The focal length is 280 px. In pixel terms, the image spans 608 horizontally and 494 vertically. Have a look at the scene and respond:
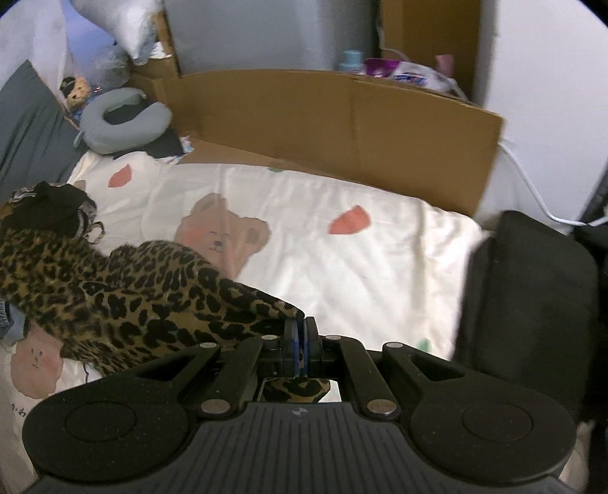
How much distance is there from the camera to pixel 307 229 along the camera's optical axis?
0.46m

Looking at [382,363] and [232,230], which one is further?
[232,230]

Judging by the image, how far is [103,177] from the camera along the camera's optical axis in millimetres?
583

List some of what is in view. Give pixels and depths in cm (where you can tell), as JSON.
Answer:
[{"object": "leopard-print garment", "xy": [125, 297]}, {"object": "flattened cardboard box", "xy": [323, 124], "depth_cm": 48.9}, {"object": "white bear-print bedspread", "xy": [342, 266], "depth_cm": 40.1}]

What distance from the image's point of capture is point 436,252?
0.38 metres

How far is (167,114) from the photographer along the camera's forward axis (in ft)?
2.18

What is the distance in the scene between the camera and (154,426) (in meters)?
0.04

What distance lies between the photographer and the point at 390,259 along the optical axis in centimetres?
39.6

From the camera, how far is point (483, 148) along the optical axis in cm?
32.7

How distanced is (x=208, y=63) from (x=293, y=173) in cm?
37.9

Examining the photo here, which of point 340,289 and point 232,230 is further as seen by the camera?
point 232,230

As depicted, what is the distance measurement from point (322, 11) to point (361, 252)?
1.560 ft

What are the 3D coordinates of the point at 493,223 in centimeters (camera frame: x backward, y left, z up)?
(-41.5, -34.2, 5.5)

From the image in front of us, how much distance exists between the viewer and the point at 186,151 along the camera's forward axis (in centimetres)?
71.9

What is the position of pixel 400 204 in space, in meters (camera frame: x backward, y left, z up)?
(-0.456, -0.170, 0.085)

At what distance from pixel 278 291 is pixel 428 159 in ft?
1.02

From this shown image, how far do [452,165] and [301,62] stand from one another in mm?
354

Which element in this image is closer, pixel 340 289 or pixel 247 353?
pixel 247 353
